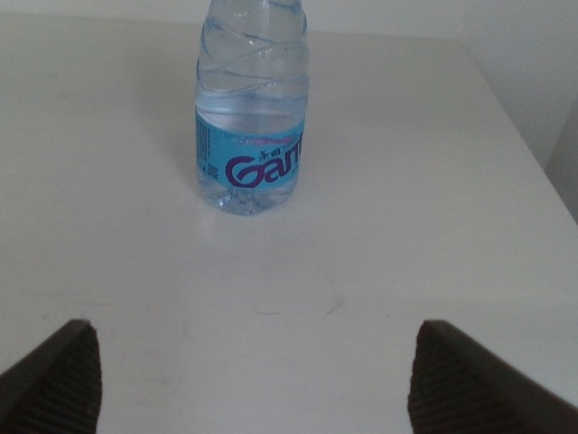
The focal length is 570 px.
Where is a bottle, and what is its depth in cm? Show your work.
Position in the image: (252, 55)
Opposite edges: (197, 96), (307, 96)
Span in the image = 307 - 197 = 110 px
Physical span ~ 6.2 cm
Depth = focal length * physical span / span in the image = 570 * 6.2 / 110 = 32.1 cm
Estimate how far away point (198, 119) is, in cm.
33.3
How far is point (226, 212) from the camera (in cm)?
35.8
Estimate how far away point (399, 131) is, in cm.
44.8
